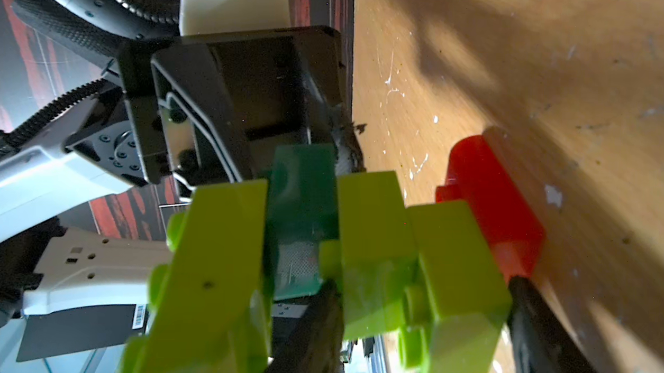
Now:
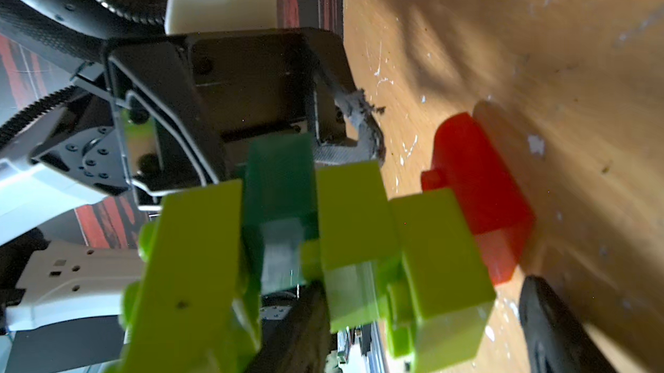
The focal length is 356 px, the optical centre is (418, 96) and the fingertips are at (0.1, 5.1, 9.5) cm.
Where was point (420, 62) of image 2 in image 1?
[434, 81]
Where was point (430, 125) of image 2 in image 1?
[442, 144]
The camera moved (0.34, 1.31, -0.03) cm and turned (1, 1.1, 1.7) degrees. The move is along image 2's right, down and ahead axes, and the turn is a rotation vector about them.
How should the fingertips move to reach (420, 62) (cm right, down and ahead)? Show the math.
Match in image 1: (434, 81)
Lens distortion: small
Corrected for the turn = (434, 81) rotated by (-1, -1.1, -1.7) degrees = (427, 87)
Shift in y = 87 − 62 = 25 px
Pixels from centre = 87 − 96 = -9 px
Depth = (focal length × move down − pixels from centre × move ahead) / shift = (356 × 1.31 − (-9) × (-0.03)) / 25 = (466.36 − 0.27) / 25 = 466.09 / 25 = 18.6 cm
Right of the camera ≈ 0.1 cm
Down from the camera ≈ -1.6 cm
From the fingertips = (right, down, depth) − fingertips = (0.1, -1.6, 18.6) − (0.1, 5.1, 9.5) = (0.0, -6.7, 9.1) cm
Between the fingers? no
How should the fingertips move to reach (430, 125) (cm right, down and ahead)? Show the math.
Match in image 1: (442, 144)
Lens distortion: small
Corrected for the turn = (442, 144) rotated by (-1, -1.1, -1.7) degrees = (437, 150)
Shift in y = 150 − 125 = 25 px
Pixels from centre = 150 − 96 = 54 px
Depth = (focal length × move down − pixels from centre × move ahead) / shift = (356 × 1.31 − 54 × (-0.03)) / 25 = (466.36 − (-1.62)) / 25 = 467.98 / 25 = 18.7 cm
Right of the camera = (x − centre x) × depth / focal length = (430 − 418) × 18.7 / 356 = 0.6 cm
Down from the camera = (y − centre y) × depth / focal length = (125 − 96) × 18.7 / 356 = 1.5 cm
From the fingertips = (right, down, depth) − fingertips = (0.6, 1.5, 18.7) − (0.1, 5.1, 9.5) = (0.5, -3.6, 9.2) cm
Between the fingers? no
